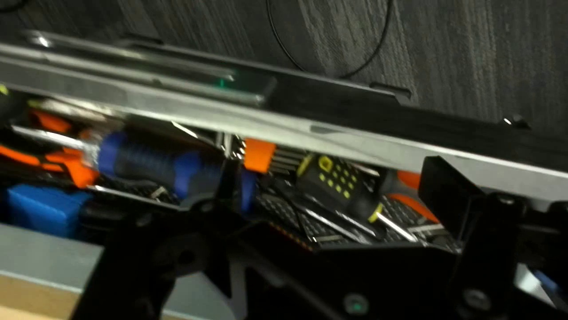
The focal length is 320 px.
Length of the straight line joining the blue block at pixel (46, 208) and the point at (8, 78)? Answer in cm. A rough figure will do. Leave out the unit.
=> 12
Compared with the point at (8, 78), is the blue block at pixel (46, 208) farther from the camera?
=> Yes.
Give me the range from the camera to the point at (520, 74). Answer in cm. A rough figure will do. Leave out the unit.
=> 92
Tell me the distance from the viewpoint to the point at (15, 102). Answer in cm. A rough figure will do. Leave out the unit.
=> 21
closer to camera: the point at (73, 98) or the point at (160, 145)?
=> point at (73, 98)
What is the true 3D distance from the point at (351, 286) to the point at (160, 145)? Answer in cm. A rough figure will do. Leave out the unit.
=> 20
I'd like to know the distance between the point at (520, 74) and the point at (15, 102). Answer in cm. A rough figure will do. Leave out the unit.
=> 111
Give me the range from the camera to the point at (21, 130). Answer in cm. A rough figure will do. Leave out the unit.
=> 24
